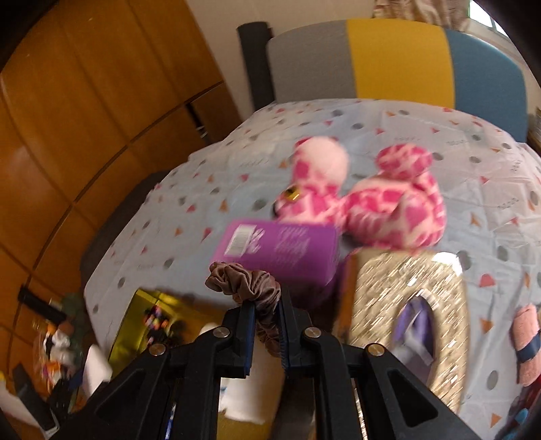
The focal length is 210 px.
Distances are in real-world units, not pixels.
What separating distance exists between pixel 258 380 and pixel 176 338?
154 millimetres

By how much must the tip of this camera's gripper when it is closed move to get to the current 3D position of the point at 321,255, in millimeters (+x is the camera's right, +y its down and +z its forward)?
(45, -20, 40)

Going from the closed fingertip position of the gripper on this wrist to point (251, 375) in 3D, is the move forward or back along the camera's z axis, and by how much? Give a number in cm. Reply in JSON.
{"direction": "forward", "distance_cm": 5.6}

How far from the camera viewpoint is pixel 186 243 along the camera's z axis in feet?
1.302

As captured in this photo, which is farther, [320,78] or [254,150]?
[320,78]

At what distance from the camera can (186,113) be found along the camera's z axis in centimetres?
95.7

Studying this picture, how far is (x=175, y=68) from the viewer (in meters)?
0.782

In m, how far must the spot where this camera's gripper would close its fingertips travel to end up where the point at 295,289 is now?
0.052

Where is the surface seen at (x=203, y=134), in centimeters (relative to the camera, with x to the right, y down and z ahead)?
(-37.2, -60.3, 109.1)

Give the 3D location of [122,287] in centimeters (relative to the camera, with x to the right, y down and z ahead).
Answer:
(-33.9, 12.1, 39.4)

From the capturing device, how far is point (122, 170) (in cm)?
76.6

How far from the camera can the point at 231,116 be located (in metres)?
1.226

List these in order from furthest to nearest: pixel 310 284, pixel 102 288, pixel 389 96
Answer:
pixel 389 96 > pixel 102 288 > pixel 310 284

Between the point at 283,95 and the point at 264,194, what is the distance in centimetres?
65.5

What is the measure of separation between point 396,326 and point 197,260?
1.056ft

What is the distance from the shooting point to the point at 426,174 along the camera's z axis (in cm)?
16.9

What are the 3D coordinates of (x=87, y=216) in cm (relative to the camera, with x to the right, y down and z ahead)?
(-78.1, -8.7, 65.9)

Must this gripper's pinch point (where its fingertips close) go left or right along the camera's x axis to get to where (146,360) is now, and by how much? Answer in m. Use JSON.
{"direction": "left", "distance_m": 0.045}

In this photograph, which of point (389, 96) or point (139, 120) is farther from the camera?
point (139, 120)

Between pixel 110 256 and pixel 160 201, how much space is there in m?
0.236

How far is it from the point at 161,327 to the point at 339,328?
24.6 cm

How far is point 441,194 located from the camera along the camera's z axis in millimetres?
272

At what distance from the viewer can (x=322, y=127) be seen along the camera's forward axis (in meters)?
0.477

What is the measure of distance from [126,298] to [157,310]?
0.605 ft

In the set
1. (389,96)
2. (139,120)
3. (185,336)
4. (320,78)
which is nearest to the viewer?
(185,336)

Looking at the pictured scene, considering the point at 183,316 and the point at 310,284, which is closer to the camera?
the point at 310,284

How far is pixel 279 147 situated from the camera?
479mm
